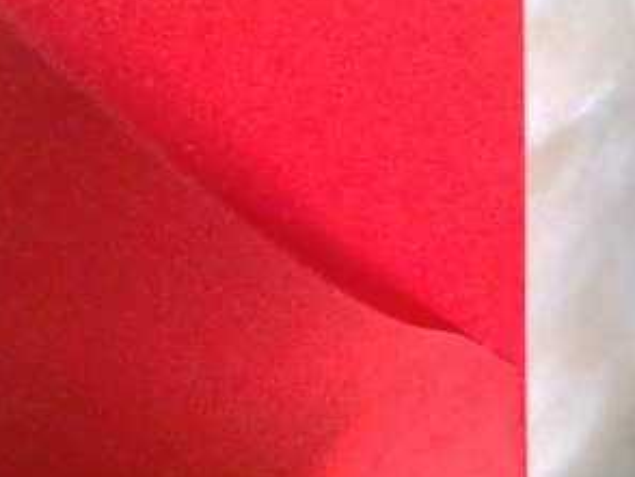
**Question:** Estimate the distance between the camera and the red sheet seen at x=178, y=208.
1. 70 millimeters 2. 109 millimeters
**Answer:** 1

**Question:** Quick one: the spot at pixel x=80, y=167 or the spot at pixel x=446, y=111, which is farther out from the camera?
1. the spot at pixel x=446, y=111 2. the spot at pixel x=80, y=167
**Answer:** 1

**Question:** Next, the distance between the spot at pixel x=446, y=111 and the red sheet seen at x=178, y=208.
1. 66 millimeters 2. 131 millimeters 3. 33 millimeters
**Answer:** 3

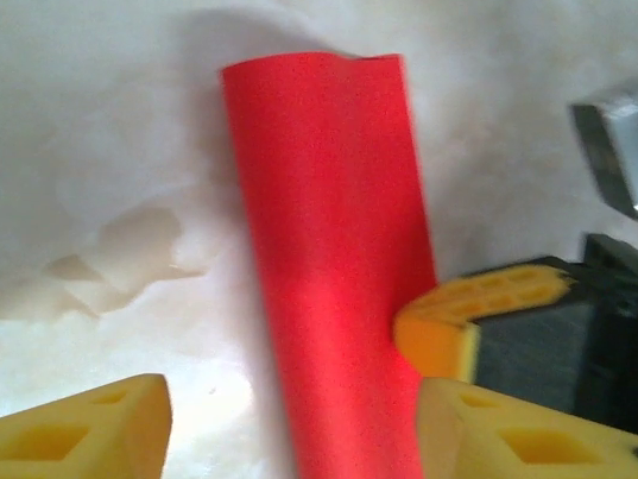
**Question:** Estimate the distance between the camera and the red strip seen at x=333, y=272.
1. 265 millimeters 2. 441 millimeters 3. 96 millimeters 4. 160 millimeters
**Answer:** 4

**Question:** Quick one: the spot at pixel x=505, y=14 or the spot at pixel x=90, y=65, which is farther out from the camera?
1. the spot at pixel x=505, y=14 2. the spot at pixel x=90, y=65
**Answer:** 1

**Question:** Next, the distance between the red strip seen at x=333, y=272 and the spot at pixel x=505, y=14.
1. 149 millimeters 2. 71 millimeters
**Answer:** 1

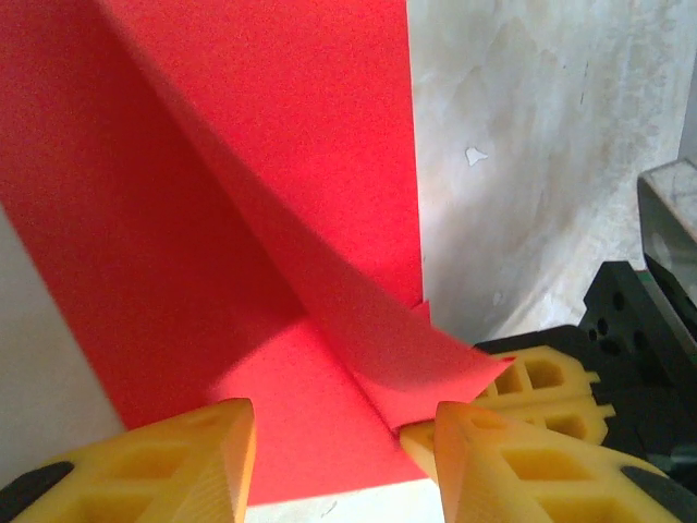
**Question:** Estimate the distance between the camera and the paper seen at x=218, y=218.
1. 90 millimeters 2. 58 millimeters
**Answer:** 1

**Question:** Quick one: the spot at pixel x=399, y=457 or the spot at pixel x=673, y=257, which is farther out from the camera?
1. the spot at pixel x=673, y=257 2. the spot at pixel x=399, y=457
**Answer:** 2

**Question:** Next, the distance between the paper seen at x=218, y=218 and the spot at pixel x=84, y=254.
1. 46 millimeters 2. 9 millimeters 3. 26 millimeters 4. 15 millimeters
**Answer:** 3

